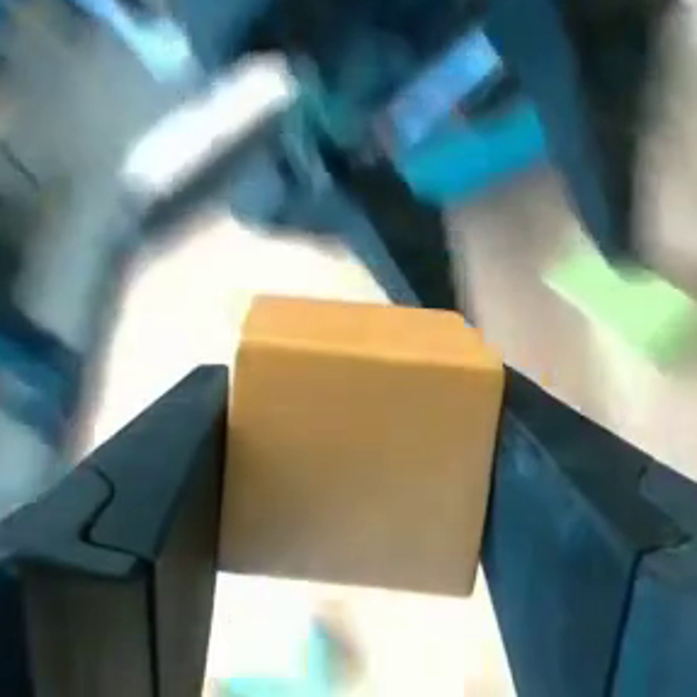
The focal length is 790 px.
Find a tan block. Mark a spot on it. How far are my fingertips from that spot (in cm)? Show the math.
Where the fingertips would meet: pixel (347, 404), depth ~ 11.0 cm
Tan block: pixel (363, 414), depth ~ 8.7 cm
Forward = object depth - fingertip depth = 8.7 - 11.0 = -2.3 cm
Right of the fingertips ~ 0.0 cm
Down from the fingertips ~ -0.3 cm
Distance = sqrt(forward**2 + right**2 + down**2) = sqrt((-2.3)**2 + 0.0**2 + (-0.3)**2) = 2.3 cm
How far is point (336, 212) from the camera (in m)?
0.255
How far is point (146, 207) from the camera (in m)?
0.740
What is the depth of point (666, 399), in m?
0.298
